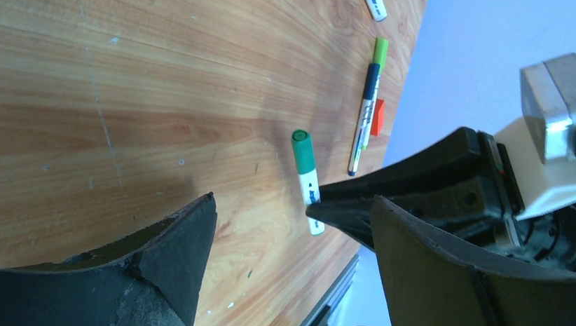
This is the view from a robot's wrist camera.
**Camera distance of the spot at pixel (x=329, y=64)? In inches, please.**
Roughly 9.9 in from the viewpoint.

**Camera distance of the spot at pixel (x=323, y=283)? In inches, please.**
Roughly 18.0 in from the viewpoint.

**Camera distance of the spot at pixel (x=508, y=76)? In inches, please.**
Roughly 22.1 in from the viewpoint.

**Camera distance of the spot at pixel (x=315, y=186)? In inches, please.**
Roughly 8.4 in from the viewpoint.

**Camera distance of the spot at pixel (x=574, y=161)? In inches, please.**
Roughly 5.7 in from the viewpoint.

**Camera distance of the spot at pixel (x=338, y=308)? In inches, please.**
Roughly 26.0 in from the viewpoint.

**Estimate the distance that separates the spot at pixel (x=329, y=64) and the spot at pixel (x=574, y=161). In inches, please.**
My estimate is 6.8 in.

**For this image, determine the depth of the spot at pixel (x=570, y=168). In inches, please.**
5.8 in from the camera.

